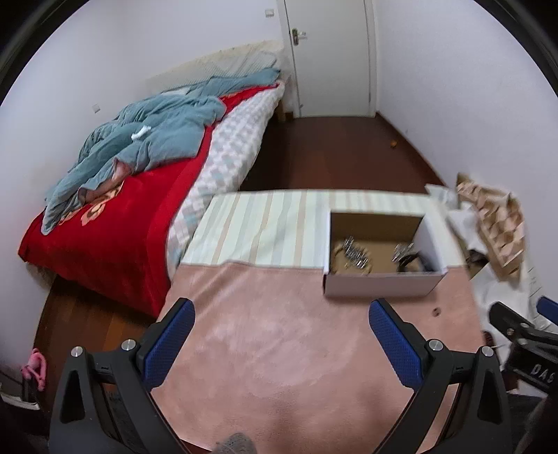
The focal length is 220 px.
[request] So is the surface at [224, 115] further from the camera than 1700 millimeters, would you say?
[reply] no
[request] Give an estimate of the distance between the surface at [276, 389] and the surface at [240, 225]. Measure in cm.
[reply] 32.1
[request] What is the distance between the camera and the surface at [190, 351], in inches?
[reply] 10.9
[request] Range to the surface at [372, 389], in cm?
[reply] 21.3
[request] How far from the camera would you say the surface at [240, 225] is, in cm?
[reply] 44.5
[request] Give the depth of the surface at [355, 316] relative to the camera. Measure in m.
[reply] 0.289
